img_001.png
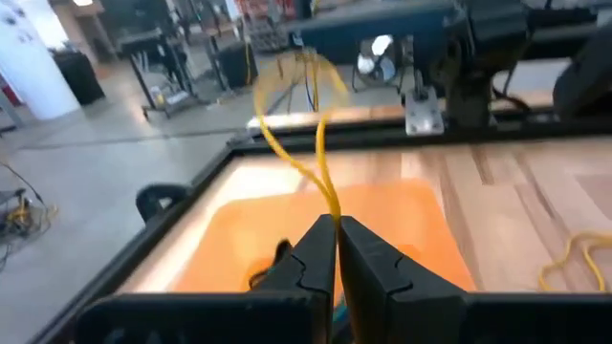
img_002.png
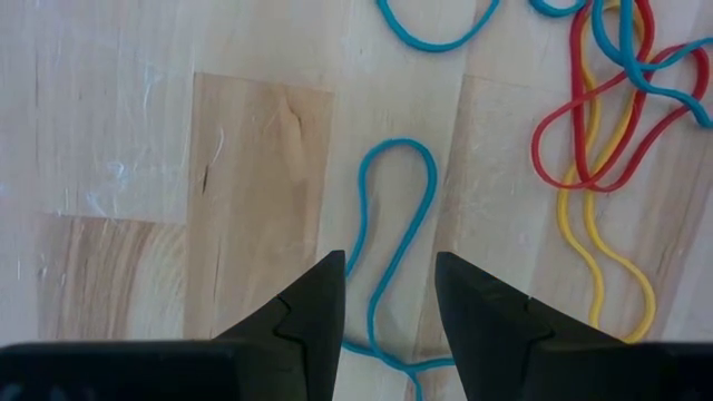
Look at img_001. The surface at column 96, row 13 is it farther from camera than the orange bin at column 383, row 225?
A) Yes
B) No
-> A
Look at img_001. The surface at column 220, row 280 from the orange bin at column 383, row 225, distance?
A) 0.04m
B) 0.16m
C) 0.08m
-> B
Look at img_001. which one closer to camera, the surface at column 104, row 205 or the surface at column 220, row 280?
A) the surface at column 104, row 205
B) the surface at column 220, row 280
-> B
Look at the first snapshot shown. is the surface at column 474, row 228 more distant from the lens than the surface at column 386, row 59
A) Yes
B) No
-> B
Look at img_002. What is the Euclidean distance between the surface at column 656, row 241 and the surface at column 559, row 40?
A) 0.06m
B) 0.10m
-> B
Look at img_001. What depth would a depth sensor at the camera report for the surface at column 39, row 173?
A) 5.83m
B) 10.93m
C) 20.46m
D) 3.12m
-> D
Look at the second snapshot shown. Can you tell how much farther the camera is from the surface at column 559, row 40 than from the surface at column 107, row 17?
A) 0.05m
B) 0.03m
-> B
